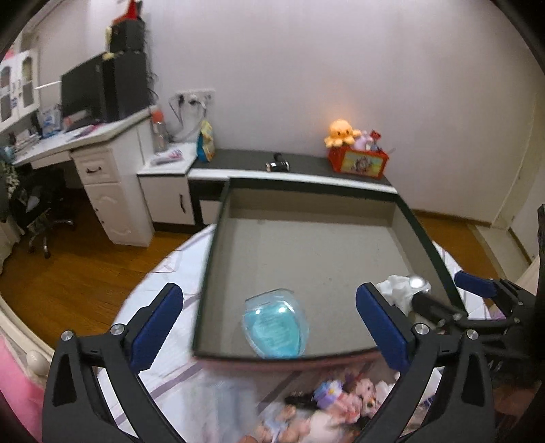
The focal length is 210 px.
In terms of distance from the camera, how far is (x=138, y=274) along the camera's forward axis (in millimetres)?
987

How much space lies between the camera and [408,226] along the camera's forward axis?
0.885 ft

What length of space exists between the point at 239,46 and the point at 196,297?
1.232 m

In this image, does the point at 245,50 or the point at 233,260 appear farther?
the point at 245,50

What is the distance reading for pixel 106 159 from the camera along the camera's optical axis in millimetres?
720

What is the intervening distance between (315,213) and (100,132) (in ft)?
3.219

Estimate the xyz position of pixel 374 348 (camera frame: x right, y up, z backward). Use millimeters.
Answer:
(85, -99, -130)

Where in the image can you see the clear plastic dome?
[275, 328]

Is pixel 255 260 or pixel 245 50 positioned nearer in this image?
pixel 255 260

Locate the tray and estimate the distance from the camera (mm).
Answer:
(307, 259), 258 mm

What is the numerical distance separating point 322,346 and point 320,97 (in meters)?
1.250

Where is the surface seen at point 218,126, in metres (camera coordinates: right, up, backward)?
(-0.302, 0.601, -1.168)

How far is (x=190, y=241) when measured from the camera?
0.273 m

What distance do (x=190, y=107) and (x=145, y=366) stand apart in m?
1.322

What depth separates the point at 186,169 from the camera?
3.223ft

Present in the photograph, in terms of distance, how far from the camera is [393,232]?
0.306m

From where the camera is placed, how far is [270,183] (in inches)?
11.66

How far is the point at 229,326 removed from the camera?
0.611 ft

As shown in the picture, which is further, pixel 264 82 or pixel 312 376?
pixel 264 82
